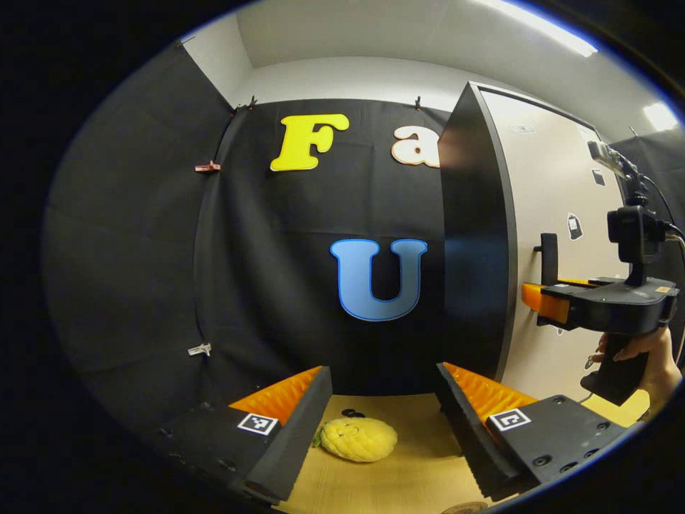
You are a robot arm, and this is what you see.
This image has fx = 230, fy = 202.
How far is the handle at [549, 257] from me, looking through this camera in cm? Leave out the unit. 21.1
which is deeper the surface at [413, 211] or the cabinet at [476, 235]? surface at [413, 211]
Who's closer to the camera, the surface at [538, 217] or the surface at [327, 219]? surface at [538, 217]
